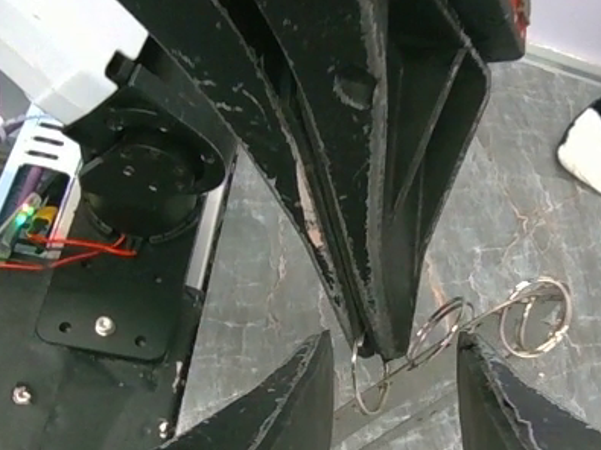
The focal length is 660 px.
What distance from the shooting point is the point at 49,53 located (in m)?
0.28

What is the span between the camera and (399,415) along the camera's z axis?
397 millimetres

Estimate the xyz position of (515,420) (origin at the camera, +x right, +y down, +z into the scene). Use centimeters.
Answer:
(3.0, 2.8, 8.8)

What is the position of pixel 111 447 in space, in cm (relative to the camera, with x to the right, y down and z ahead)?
(-9.9, 11.9, 36.0)

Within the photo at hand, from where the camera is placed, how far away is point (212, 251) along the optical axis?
0.43 meters

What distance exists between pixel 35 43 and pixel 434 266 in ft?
0.92

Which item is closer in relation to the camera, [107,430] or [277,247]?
[107,430]

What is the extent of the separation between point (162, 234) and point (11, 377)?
109 mm

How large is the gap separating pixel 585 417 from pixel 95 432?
0.31m

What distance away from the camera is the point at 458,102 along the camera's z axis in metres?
0.17

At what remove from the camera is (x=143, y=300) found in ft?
1.29

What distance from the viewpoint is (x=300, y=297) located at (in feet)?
1.39

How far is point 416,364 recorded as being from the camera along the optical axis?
415mm

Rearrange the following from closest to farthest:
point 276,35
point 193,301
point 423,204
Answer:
1. point 276,35
2. point 423,204
3. point 193,301

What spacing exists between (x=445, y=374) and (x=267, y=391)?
33.1 cm

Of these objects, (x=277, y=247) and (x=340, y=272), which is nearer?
(x=340, y=272)

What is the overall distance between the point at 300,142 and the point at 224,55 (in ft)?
0.08

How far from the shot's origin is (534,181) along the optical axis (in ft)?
1.67

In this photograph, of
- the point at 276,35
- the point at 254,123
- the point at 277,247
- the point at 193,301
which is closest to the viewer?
the point at 276,35

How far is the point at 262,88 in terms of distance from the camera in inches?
5.13

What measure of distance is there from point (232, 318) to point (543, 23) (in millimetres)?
443

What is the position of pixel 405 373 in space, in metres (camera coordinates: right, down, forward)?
(0.067, 0.095, 0.411)
